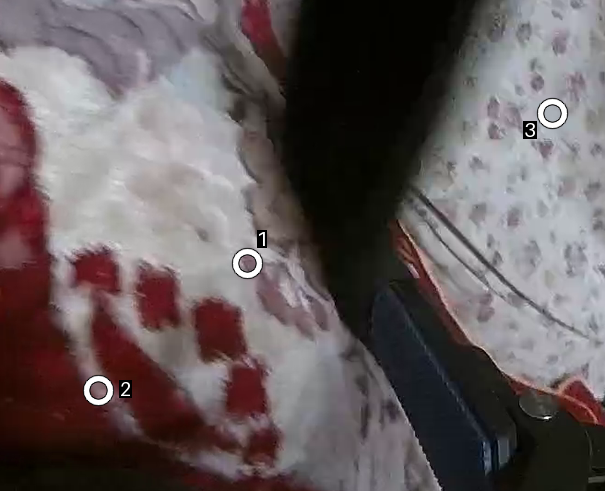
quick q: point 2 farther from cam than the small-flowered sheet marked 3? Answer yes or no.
no
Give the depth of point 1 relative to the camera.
Seen from the camera, point 1 lies at a depth of 27.7 centimetres.
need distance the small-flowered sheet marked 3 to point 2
The real-world distance between the small-flowered sheet marked 3 and point 2 is approximately 67.5 centimetres.
